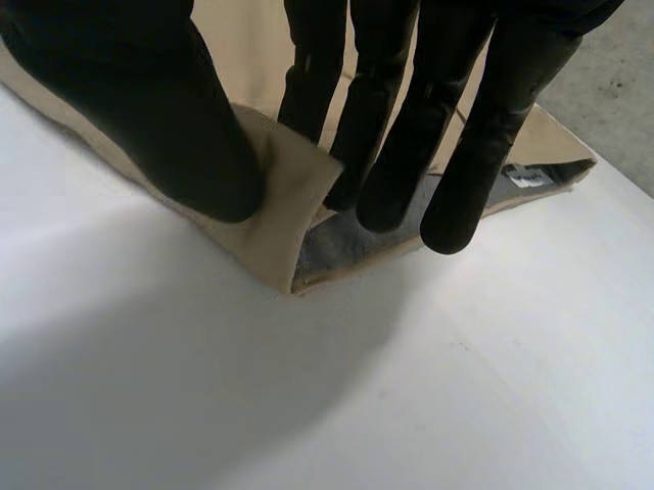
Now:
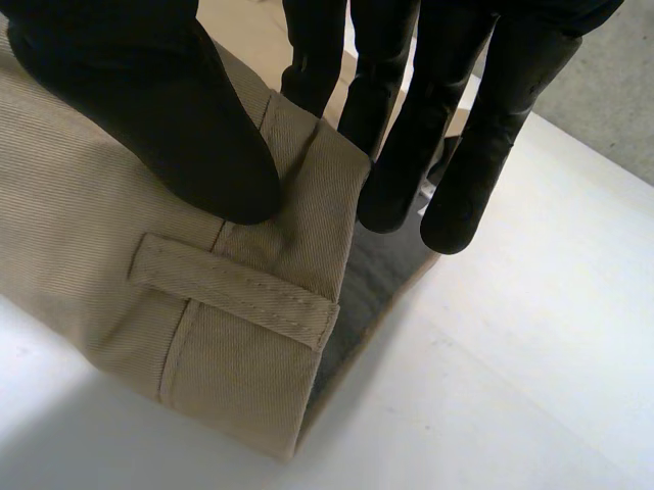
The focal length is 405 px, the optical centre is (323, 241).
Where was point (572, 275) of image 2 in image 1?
[630, 325]
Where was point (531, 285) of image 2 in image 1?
[578, 320]
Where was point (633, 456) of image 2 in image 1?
out of view
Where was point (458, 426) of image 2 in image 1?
[458, 439]
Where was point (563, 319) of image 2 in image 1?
[611, 366]
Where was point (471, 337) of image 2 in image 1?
[496, 350]
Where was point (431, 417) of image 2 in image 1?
[428, 419]
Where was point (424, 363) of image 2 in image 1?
[433, 360]
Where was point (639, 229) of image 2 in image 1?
out of view
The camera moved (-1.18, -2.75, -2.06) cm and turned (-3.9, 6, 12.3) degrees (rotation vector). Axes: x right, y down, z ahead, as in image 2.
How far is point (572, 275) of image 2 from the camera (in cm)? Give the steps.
Match in image 1: (630, 325)
Lens distortion: small
Corrected for the turn = (630, 325) rotated by (3.9, -6, -12.3) degrees = (573, 234)
Disparity in y = 234 - 275 = -41 px
Pixels from centre = 234 - 241 = -7 px
Depth = (focal length * move down - pixels from centre * move ahead) / disparity = (405 * (-2.75) - (-7) * (-2.06)) / (-41) = (-1113.75 - 14.42) / (-41) = -1128.17 / (-41) = 27.5 cm
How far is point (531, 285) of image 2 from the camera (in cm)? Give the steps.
Match in image 1: (578, 320)
Lens distortion: small
Corrected for the turn = (578, 320) rotated by (3.9, -6, -12.3) degrees = (528, 240)
Disparity in y = 240 - 285 = -45 px
Pixels from centre = 240 - 241 = -1 px
Depth = (focal length * move down - pixels from centre * move ahead) / disparity = (405 * (-2.75) - (-1) * (-2.06)) / (-45) = (-1113.75 - 2.06) / (-45) = -1115.81 / (-45) = 24.8 cm
